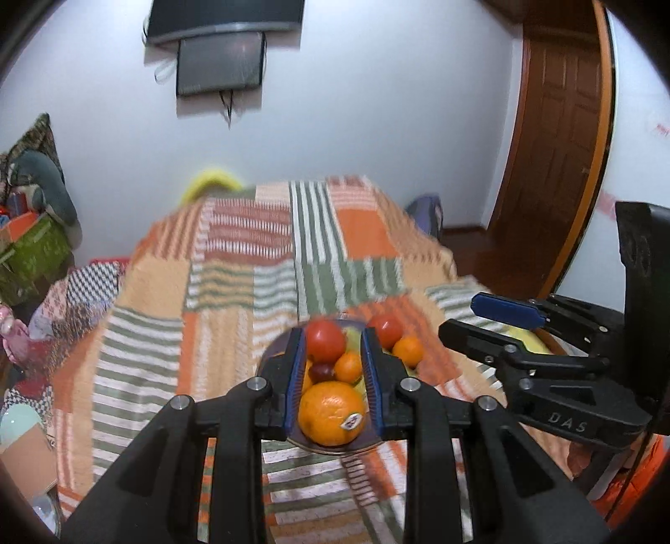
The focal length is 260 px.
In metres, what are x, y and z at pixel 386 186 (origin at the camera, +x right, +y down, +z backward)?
(0.314, -0.518, -1.521)

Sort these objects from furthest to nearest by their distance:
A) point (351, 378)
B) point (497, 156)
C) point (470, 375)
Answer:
point (497, 156) > point (470, 375) > point (351, 378)

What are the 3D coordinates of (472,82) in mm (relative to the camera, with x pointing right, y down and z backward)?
(949, -1296, -1231)

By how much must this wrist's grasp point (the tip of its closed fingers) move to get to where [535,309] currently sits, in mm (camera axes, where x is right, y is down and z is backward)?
(139, -8, -6)

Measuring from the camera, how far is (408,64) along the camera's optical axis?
1.073 meters

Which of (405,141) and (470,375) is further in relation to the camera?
(405,141)

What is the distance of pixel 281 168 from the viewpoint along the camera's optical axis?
1.229 metres

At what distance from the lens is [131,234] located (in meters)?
1.072

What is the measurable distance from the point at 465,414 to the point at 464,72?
194.2cm

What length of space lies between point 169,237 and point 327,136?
1.049 metres

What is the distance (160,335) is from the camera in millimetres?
304

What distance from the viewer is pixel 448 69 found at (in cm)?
113.9

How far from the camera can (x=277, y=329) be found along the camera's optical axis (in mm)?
347

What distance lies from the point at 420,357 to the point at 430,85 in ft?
5.226

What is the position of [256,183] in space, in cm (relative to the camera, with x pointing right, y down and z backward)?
(-40.5, -44.6, -122.8)

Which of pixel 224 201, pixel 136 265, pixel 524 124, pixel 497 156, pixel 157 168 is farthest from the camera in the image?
pixel 497 156

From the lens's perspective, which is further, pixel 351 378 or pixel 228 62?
pixel 228 62

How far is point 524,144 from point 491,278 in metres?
1.122

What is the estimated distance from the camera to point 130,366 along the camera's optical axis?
239mm

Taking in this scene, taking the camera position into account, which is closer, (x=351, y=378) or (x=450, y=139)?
(x=351, y=378)

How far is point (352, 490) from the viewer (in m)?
0.178

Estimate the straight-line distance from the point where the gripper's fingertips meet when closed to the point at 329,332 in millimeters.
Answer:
134

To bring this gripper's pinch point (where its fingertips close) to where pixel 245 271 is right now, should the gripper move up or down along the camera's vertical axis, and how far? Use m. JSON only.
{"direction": "up", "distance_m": 0.033}

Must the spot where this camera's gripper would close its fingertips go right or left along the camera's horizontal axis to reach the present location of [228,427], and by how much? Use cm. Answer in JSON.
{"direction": "left", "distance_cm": 2.9}

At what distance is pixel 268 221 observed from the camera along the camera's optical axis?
529 millimetres

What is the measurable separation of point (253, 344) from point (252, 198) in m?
0.365

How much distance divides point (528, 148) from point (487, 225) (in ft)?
2.673
